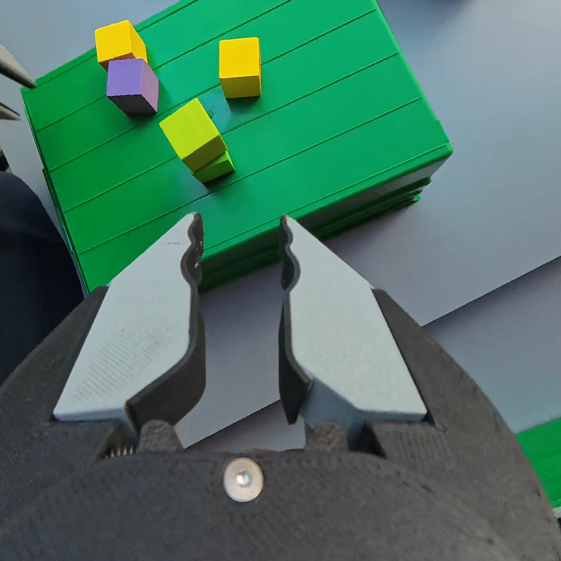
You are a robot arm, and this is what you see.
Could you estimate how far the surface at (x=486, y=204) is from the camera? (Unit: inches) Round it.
12 in.
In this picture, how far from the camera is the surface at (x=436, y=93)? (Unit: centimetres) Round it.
32 cm.
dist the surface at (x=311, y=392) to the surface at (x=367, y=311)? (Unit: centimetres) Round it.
3 cm.
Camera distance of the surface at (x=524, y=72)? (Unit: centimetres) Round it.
31 cm.
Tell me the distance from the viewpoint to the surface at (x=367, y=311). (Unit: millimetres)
91 mm.
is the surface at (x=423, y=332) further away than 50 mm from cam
Yes.
